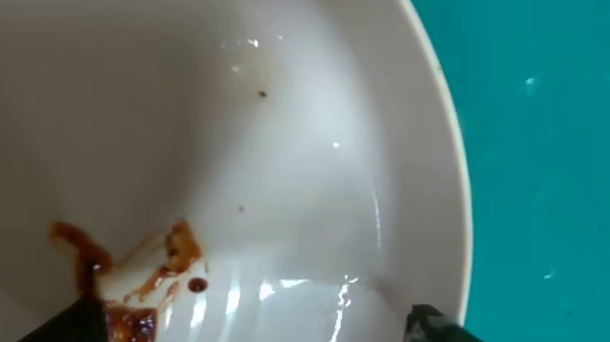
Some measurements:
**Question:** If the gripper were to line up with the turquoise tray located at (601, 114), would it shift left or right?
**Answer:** right

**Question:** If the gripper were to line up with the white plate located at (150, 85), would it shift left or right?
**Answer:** left

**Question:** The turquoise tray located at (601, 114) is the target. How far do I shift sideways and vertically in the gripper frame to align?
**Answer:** 83 mm to the right and 33 mm up

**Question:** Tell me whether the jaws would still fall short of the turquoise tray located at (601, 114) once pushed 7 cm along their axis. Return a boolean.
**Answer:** false

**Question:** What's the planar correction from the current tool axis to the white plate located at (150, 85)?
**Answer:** 19 mm to the left and 45 mm up

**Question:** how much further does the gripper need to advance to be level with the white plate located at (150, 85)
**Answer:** 17 mm

